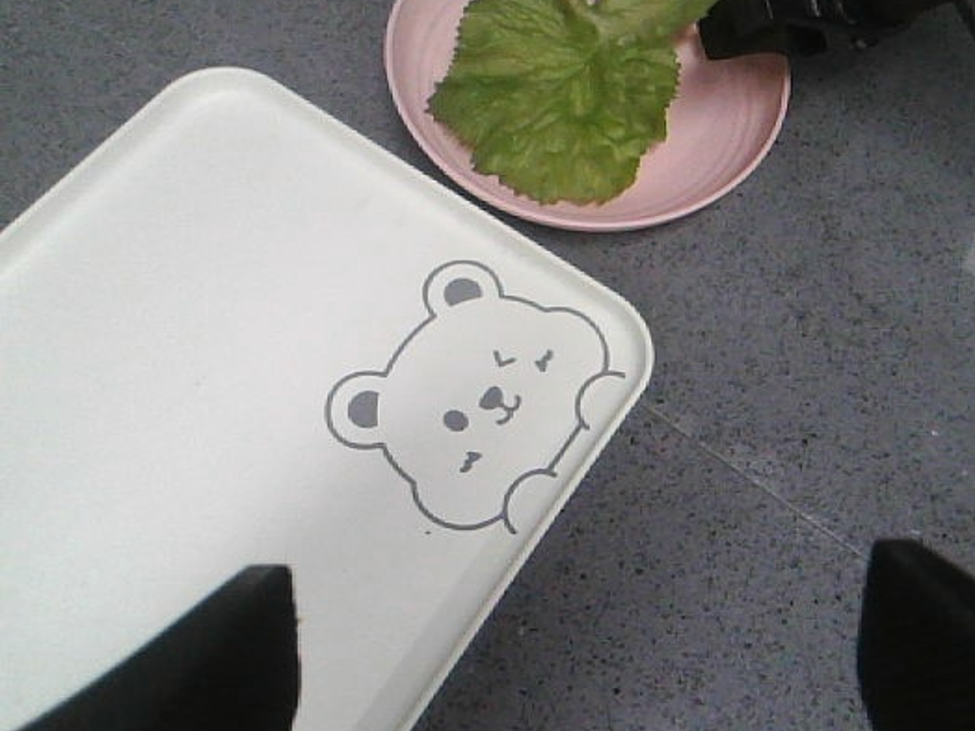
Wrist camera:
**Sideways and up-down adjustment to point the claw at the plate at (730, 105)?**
8.7 cm to the right / 3.1 cm up

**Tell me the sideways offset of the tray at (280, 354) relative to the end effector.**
12.2 cm to the left

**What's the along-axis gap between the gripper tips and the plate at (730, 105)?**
38.5 cm

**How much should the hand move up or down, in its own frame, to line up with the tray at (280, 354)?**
6.4 cm down

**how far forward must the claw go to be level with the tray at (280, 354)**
27.6 cm

